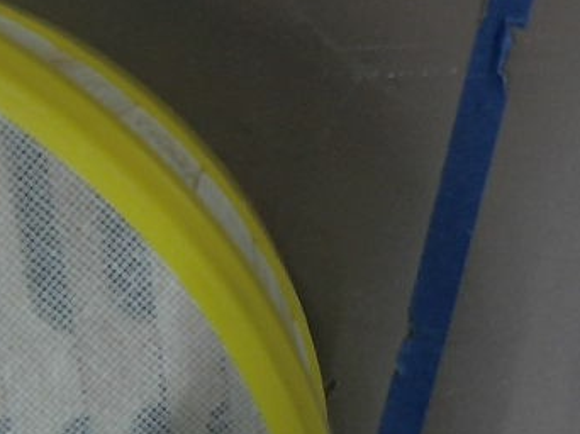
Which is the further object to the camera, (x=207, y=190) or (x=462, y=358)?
(x=462, y=358)

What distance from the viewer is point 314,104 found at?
0.557 ft

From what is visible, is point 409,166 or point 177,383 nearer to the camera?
point 177,383

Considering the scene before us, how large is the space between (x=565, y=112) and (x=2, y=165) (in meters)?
0.116

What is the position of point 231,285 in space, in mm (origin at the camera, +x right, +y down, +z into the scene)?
(-8, 10, 113)

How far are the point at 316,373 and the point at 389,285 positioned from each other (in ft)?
0.086

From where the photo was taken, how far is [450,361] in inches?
7.22

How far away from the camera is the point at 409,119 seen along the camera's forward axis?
172mm

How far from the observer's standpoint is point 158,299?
0.146m

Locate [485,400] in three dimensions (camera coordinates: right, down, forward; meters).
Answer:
(0.046, 0.043, 0.186)

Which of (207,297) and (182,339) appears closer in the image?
(207,297)

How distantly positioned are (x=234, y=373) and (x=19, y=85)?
0.069 meters

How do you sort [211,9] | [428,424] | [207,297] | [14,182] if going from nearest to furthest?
1. [207,297]
2. [14,182]
3. [211,9]
4. [428,424]

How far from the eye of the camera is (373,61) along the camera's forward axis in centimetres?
16.9

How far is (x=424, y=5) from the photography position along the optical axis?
0.167 metres

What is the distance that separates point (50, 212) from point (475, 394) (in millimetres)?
106

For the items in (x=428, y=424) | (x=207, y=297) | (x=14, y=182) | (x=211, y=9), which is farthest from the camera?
(x=428, y=424)

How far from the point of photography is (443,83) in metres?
0.170

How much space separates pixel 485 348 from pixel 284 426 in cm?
8.1

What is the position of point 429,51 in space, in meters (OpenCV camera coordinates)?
(0.029, -0.035, 0.169)

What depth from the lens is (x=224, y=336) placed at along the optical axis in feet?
0.371

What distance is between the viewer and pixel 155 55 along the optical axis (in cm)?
16.6
